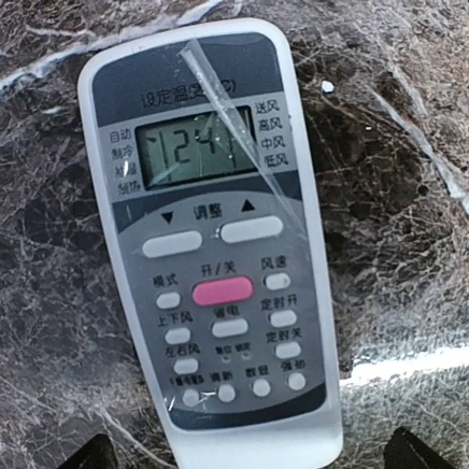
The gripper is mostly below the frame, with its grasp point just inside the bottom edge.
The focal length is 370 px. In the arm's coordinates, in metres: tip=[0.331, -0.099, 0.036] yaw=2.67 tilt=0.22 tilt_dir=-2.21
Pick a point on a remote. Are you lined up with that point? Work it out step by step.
Remote: at (208, 203)
Going straight down, the gripper lands at: (251, 438)
Gap right in the picture ≈ -0.009 m
Gap up in the picture ≈ 0.067 m
Picture right, in the arm's axes = (cos(yaw), sin(yaw)) = (cos(2.67), sin(2.67)) = (-0.891, 0.454)
Picture up, in the arm's axes = (-sin(yaw), cos(yaw)) = (-0.454, -0.891)
Move = gap right · picture right + gap up · picture up = -0.009 · (-0.891, 0.454) + 0.067 · (-0.454, -0.891) = (-0.022, -0.064) m
Goal = tip + move = (0.331, -0.099) + (-0.022, -0.064) = (0.309, -0.163) m
Length of the move = √((-0.022)² + (-0.064)²) = 0.068 m
Lined up (within 0.02 m)? 0.068 ≥ 0.02, so no
